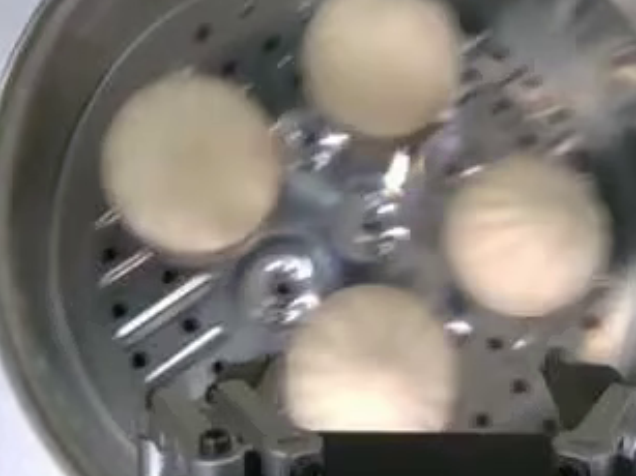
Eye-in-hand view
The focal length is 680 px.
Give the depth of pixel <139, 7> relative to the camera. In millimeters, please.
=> 301 millimeters.
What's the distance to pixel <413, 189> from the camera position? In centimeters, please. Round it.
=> 32 centimeters.
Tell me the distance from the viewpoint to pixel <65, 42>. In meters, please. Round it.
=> 0.27 meters.
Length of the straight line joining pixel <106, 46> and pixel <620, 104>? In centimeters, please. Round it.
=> 23 centimeters.
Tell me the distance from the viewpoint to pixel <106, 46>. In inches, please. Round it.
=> 12 inches.
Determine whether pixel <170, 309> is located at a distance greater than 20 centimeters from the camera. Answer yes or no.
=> Yes.
